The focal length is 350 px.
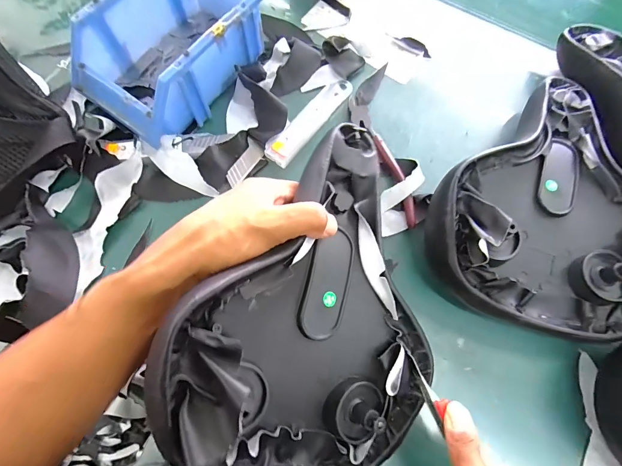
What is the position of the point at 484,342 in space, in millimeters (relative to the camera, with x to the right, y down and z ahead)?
(151, 95, 304)

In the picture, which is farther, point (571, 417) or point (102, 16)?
point (102, 16)

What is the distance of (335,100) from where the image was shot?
376mm

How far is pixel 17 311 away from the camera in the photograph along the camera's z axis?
289 mm

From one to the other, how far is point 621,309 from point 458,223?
140 millimetres

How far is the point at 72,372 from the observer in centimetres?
20.4

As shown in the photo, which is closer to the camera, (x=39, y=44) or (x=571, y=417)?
(x=571, y=417)

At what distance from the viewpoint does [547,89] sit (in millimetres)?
339

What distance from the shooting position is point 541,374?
29.8cm

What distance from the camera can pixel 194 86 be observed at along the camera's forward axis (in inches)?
12.94

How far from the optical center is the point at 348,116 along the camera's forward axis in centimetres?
36.9

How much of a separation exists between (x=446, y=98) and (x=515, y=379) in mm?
291

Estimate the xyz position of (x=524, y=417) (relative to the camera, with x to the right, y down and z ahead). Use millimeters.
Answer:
(176, 152, 288)

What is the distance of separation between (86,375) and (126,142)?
23.1 centimetres

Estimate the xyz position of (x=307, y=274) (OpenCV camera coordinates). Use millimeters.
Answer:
(-2, 28, 232)

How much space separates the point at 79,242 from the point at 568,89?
48.8 cm

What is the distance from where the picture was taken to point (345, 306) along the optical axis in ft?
0.792

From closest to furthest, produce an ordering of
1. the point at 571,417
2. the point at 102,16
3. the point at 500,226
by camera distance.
the point at 500,226
the point at 571,417
the point at 102,16

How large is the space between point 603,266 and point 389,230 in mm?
167

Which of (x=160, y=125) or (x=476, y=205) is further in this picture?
(x=160, y=125)

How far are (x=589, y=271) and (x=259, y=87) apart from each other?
33.9 cm

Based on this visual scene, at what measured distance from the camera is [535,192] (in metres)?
0.298

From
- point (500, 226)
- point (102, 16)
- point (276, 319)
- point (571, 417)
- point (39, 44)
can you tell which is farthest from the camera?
point (39, 44)
